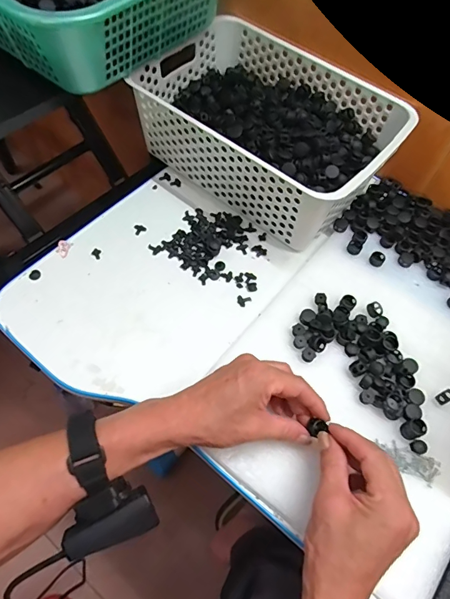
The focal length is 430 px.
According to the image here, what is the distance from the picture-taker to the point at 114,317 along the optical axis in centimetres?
47.1

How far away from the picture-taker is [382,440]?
0.410 m

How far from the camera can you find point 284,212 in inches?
18.98

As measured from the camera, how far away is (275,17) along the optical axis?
0.625 meters

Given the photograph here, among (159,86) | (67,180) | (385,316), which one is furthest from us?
(67,180)

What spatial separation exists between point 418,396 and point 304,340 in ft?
0.409

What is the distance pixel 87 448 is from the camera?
1.094ft

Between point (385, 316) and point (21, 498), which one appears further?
point (385, 316)

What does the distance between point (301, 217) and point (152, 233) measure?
0.595 feet

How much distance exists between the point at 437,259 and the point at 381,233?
72 mm

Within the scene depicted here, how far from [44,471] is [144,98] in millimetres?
411

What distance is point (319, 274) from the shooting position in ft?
1.647

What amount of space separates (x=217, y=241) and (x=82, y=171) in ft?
3.514

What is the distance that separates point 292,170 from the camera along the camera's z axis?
0.485 meters

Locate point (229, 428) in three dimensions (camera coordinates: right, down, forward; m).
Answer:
(0.003, 0.108, 0.358)

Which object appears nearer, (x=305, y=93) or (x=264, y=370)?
(x=264, y=370)

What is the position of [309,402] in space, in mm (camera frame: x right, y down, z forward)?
(76, 92, 382)

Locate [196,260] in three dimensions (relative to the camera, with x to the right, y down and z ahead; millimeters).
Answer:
(-34, -46, 509)

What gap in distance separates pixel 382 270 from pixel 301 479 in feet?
0.851

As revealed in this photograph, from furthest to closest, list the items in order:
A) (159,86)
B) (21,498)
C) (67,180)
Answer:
(67,180), (159,86), (21,498)

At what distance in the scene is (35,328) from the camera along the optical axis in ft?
1.487

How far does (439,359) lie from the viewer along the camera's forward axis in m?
0.456

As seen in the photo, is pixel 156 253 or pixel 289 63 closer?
pixel 156 253
